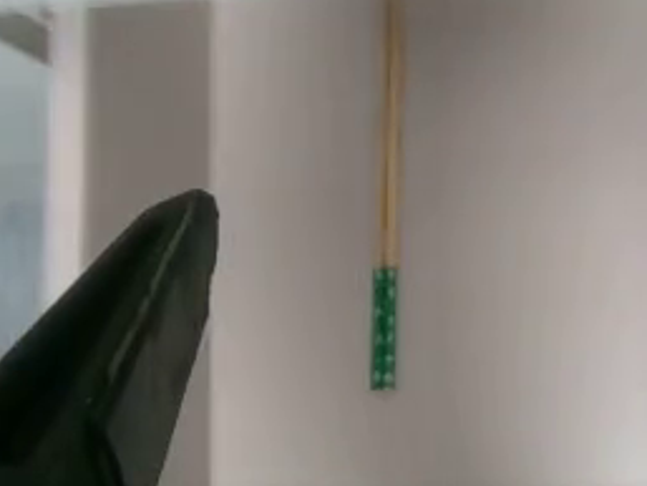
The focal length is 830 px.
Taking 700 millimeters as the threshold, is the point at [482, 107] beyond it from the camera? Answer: no
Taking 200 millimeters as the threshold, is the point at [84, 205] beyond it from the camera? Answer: yes
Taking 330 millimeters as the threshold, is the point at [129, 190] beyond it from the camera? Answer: yes
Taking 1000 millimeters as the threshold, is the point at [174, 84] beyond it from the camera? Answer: no
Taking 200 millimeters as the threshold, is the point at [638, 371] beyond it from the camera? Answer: yes
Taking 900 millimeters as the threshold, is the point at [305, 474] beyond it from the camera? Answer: no
